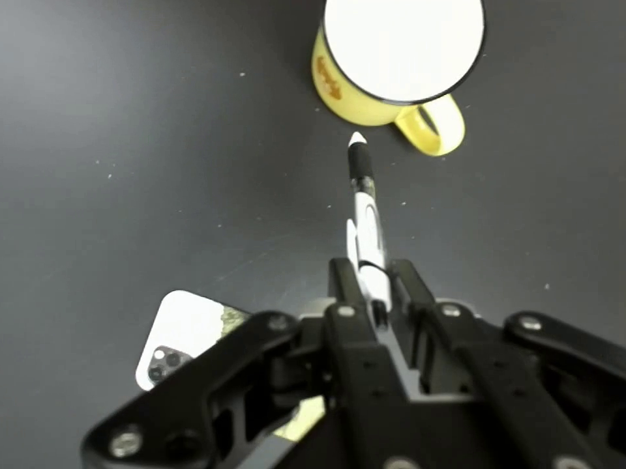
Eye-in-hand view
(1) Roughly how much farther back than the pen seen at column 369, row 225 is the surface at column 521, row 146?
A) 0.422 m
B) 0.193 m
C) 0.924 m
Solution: B
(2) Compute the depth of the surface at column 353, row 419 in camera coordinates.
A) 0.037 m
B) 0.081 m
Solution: B
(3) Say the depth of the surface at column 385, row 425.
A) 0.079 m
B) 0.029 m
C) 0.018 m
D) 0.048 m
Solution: A
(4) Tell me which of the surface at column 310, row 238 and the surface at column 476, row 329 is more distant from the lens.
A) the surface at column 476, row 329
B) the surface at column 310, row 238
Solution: B
